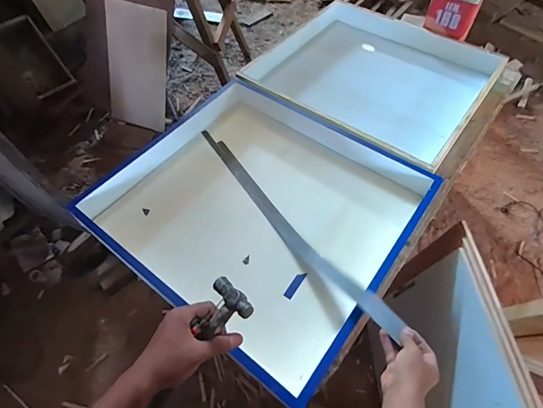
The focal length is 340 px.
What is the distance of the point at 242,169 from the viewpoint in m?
1.114

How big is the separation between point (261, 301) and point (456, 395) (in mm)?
711

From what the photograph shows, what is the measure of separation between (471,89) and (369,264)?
2.864 ft

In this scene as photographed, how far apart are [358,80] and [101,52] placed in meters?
1.754

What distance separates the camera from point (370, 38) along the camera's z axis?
5.013 feet

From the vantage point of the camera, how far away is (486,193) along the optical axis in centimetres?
204.9

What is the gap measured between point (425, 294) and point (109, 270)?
1415 mm

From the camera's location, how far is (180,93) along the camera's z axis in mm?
2491

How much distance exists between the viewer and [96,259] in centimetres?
179.1

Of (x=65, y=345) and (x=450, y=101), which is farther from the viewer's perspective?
(x=65, y=345)

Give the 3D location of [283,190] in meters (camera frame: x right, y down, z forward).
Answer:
(0.040, -0.043, 1.088)

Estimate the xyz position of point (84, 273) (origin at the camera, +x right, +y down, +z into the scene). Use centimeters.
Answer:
(-96.7, 35.7, 176.8)

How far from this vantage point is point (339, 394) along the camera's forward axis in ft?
4.516

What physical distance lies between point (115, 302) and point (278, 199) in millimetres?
1097

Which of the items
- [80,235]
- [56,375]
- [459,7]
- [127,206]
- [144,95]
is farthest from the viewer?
[144,95]

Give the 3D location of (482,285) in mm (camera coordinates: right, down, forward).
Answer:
(649, 249, 1048)

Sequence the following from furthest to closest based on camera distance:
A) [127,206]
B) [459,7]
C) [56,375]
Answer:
[56,375] > [459,7] > [127,206]

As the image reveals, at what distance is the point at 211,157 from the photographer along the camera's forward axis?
112.2 centimetres

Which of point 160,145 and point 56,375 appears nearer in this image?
point 160,145

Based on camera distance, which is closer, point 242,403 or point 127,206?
point 127,206

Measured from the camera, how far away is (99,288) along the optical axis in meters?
1.637

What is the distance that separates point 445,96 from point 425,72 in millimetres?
133

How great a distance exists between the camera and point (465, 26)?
1.357 meters
